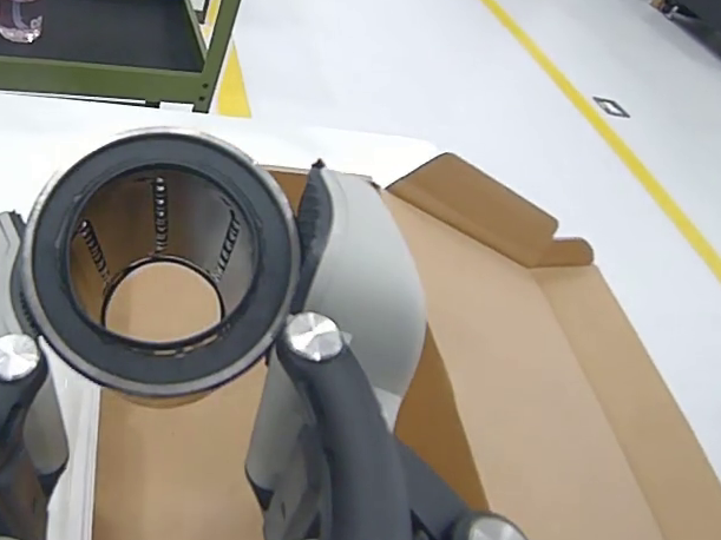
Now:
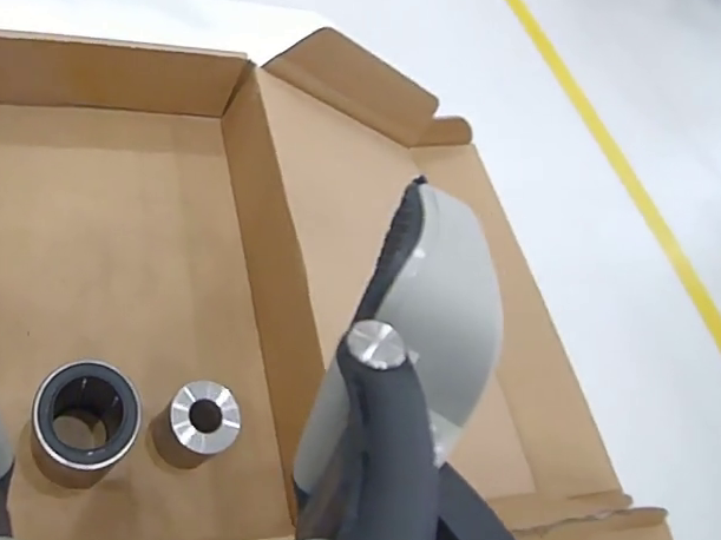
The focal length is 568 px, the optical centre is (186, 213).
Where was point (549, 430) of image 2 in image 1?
out of view
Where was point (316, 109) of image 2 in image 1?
[436, 227]
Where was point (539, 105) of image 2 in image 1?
[640, 229]
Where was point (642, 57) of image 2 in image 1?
out of view
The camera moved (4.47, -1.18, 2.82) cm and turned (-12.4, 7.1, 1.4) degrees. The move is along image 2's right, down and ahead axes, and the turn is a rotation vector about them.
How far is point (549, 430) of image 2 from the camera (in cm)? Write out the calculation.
In image 1: out of view, so can't triangulate
Depth ≈ 41.1 cm
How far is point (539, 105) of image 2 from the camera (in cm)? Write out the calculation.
In image 1: (640, 229)
Lens distortion: too large to triangulate
Depth ≈ 166.9 cm
